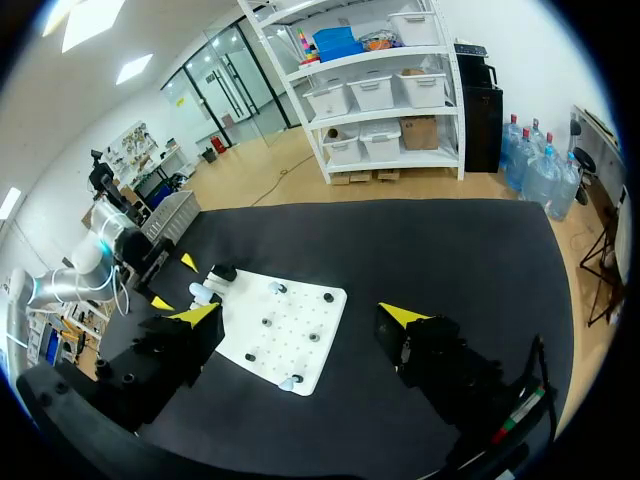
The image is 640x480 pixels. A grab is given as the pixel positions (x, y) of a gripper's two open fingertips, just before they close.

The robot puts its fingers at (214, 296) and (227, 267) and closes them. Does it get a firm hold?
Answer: No

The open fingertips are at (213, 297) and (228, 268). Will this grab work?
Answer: No

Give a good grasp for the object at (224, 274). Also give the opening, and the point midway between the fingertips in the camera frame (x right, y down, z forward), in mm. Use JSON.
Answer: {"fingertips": [[227, 290], [231, 263]], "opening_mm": 63, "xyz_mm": [-152, 85, 391]}

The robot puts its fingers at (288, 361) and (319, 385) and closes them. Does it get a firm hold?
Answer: No

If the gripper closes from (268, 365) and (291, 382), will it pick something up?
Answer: No

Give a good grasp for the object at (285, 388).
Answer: [[283, 375], [305, 390]]

